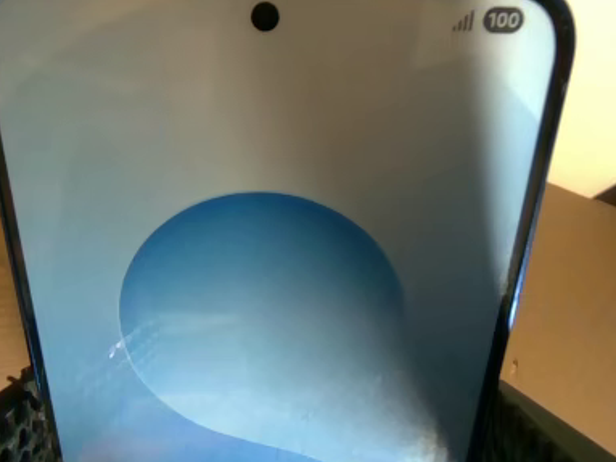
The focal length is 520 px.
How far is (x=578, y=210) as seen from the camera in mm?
879

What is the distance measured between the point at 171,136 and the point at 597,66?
1.833 ft

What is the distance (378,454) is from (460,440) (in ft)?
0.045

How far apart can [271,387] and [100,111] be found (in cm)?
5.0

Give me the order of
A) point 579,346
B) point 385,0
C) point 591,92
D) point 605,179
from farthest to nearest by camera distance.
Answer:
point 579,346 → point 605,179 → point 591,92 → point 385,0

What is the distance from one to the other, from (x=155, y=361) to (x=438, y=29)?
0.063 m

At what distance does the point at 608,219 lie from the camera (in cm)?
86.5

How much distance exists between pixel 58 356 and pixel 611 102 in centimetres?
62.8

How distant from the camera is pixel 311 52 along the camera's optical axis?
0.213 feet

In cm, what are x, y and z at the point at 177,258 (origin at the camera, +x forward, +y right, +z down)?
(7.5, -1.9, 0.4)

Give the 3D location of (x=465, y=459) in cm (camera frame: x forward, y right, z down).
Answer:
(9.1, 2.6, 3.9)

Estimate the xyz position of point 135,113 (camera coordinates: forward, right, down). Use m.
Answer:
(0.067, -0.023, -0.015)

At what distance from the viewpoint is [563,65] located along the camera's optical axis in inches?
2.61

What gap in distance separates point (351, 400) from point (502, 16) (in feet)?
0.196

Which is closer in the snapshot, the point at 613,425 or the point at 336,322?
the point at 336,322

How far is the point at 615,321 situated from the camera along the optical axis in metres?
0.839

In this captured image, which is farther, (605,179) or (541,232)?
(541,232)

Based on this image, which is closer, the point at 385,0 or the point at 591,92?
the point at 385,0

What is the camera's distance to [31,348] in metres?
0.081

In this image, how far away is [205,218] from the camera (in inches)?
2.88

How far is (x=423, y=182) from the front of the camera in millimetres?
72

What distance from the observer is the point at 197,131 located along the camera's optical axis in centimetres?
6.8

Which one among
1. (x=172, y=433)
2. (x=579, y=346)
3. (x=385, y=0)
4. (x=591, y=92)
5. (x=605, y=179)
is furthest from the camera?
(x=579, y=346)
